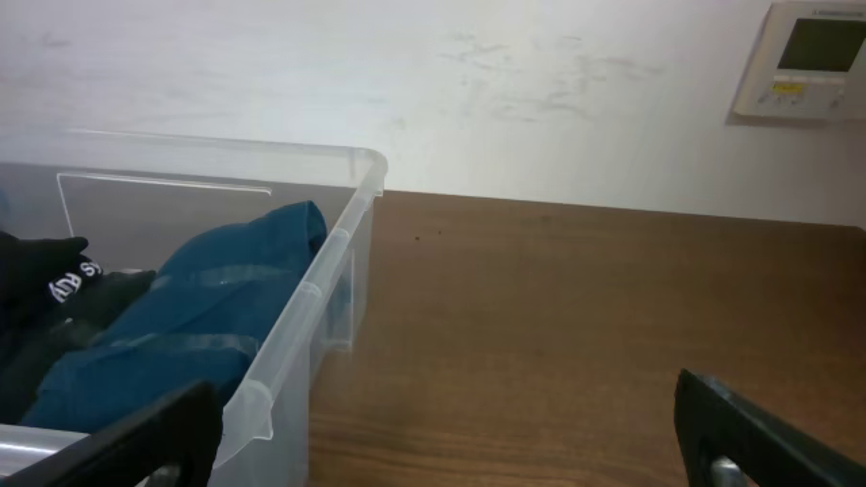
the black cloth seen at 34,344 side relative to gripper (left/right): left
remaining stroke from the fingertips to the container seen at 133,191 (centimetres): 28.7
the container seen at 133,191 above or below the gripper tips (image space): above
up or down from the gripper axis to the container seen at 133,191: down
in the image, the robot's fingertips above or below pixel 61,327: below
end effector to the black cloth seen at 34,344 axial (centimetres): 15.0
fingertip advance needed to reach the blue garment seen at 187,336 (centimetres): 13.3
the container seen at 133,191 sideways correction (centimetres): left: 25.8
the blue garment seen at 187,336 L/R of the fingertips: left
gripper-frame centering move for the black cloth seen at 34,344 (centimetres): left: 25.1 and down: 10.3
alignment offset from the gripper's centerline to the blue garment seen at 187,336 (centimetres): left: 14.0 and down: 8.3
